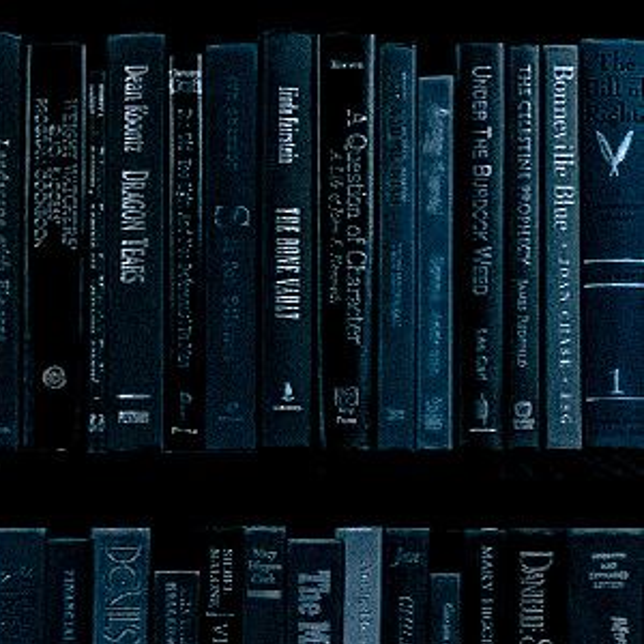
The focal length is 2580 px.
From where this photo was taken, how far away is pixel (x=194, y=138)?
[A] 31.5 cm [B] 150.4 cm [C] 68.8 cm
[B] 150.4 cm
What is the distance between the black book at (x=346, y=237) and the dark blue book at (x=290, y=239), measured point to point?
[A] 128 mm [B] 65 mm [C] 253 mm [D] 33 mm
[D] 33 mm
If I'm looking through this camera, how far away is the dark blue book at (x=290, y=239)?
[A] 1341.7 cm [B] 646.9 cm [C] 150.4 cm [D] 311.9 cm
[C] 150.4 cm
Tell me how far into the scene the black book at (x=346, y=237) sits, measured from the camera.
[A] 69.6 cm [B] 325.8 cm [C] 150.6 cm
[C] 150.6 cm
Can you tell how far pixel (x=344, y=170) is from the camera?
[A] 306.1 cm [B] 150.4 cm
[B] 150.4 cm
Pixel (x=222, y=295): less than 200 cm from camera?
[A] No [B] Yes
[B] Yes
